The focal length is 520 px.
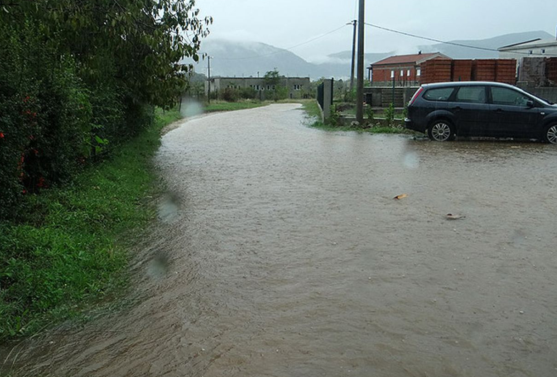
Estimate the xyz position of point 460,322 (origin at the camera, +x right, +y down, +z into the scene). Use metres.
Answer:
(1.43, 1.04, 4.08)

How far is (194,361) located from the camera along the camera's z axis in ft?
11.8

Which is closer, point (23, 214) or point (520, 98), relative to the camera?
point (23, 214)

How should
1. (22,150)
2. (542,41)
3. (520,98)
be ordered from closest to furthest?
(22,150) → (520,98) → (542,41)

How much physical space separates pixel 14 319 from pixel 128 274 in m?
1.29

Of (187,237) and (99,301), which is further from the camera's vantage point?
(187,237)

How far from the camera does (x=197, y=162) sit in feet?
42.5

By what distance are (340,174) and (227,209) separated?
11.0 feet

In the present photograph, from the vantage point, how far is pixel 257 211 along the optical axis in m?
7.68

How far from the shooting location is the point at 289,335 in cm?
394

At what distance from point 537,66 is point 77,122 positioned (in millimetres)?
19228

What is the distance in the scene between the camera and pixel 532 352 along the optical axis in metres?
3.63

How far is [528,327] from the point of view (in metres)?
3.99

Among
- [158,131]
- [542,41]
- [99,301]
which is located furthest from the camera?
[542,41]

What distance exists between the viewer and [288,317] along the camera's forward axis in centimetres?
423

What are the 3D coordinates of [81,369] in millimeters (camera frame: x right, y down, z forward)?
(-1354, 1239, 3584)

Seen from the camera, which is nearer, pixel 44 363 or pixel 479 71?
pixel 44 363

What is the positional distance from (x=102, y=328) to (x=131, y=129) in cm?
1110

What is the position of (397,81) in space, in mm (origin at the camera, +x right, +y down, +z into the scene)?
(10710, -9614, 46815)

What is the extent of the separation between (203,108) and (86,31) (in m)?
35.9

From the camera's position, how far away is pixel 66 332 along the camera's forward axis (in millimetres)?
4074

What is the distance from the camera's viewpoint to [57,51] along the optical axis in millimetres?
8714

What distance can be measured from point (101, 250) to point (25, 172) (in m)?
2.26
